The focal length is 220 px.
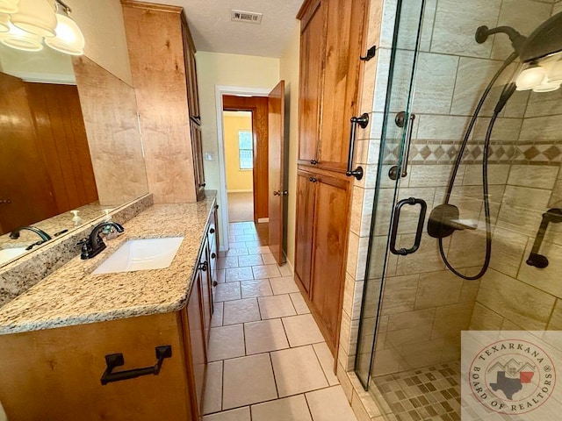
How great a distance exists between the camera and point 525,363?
117cm

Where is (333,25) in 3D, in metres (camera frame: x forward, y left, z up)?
(1.38, -0.32, 1.14)

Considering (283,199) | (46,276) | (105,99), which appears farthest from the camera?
(283,199)

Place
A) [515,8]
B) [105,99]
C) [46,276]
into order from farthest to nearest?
1. [105,99]
2. [515,8]
3. [46,276]

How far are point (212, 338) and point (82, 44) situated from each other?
6.46 ft

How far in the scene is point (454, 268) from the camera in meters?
1.37

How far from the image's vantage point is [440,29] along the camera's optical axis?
104cm

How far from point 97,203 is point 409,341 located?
2129 mm

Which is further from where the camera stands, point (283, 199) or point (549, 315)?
point (283, 199)

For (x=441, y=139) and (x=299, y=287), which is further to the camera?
(x=299, y=287)

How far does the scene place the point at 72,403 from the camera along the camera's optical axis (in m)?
0.75

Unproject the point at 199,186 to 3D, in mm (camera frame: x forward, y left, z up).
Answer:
(2455, 888, 264)

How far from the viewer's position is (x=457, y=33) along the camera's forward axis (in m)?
1.06

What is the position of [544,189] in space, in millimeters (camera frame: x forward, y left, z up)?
(1131, -1329, 104)

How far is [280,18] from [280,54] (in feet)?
2.55

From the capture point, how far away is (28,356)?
685 mm

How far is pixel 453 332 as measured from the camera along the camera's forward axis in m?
1.47

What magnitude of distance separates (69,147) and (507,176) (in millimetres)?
2309

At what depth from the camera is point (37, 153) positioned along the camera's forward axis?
0.92 metres

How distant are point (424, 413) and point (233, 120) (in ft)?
24.3

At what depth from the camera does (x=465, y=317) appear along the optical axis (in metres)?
1.46

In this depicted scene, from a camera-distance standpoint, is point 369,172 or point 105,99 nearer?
point 369,172

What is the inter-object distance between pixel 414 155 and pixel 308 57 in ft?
4.17
